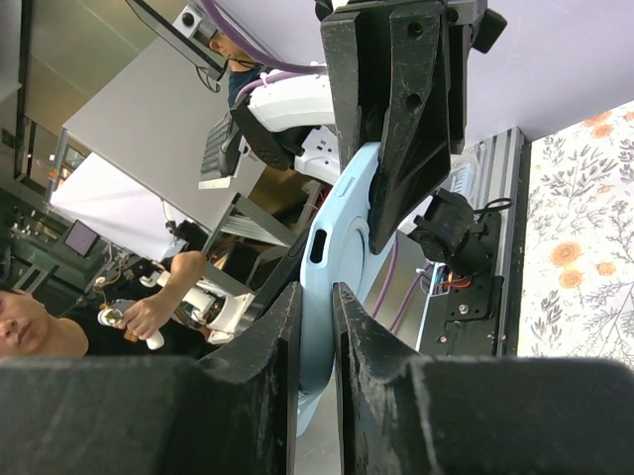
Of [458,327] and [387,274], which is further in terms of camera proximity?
[387,274]

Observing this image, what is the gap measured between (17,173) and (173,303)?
174.28 inches

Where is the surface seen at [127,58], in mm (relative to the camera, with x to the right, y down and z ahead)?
(-1425, -1347, 2825)

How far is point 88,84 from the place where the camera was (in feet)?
10.32

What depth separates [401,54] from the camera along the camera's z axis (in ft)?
0.62

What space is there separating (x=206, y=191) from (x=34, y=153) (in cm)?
290.0

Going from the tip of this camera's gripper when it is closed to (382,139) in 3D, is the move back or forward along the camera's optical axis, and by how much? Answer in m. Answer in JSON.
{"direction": "forward", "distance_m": 0.057}

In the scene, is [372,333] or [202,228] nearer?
[372,333]

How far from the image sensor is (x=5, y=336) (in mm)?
860

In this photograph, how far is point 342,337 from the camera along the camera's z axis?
94 mm

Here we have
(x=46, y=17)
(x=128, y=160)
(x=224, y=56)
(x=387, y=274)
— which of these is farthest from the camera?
(x=46, y=17)

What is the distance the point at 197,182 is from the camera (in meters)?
2.36

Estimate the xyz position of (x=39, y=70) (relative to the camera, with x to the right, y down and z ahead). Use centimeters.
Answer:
(-234.3, -142.3, 319.0)

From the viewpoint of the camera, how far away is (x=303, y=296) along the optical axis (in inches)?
5.42

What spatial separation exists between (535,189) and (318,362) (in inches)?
24.00

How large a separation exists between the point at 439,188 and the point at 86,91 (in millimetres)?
3616

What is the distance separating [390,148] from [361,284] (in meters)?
0.07

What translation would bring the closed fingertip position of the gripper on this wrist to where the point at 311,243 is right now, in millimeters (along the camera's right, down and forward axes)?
(-2, -18, 6)

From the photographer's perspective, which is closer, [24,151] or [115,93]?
[115,93]

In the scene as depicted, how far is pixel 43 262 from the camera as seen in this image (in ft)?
14.65

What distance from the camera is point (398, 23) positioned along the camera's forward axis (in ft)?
0.60

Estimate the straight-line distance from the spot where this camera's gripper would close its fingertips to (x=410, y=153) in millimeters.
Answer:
109

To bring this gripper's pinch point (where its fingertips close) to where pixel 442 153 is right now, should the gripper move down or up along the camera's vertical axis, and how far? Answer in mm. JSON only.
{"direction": "up", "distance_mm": 72}

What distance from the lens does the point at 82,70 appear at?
3.04m

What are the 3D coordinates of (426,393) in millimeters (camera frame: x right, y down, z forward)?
(9, 13, 32)

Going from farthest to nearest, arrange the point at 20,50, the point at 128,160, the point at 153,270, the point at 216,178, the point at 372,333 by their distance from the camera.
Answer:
1. the point at 20,50
2. the point at 128,160
3. the point at 153,270
4. the point at 216,178
5. the point at 372,333

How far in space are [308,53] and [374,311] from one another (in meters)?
0.51
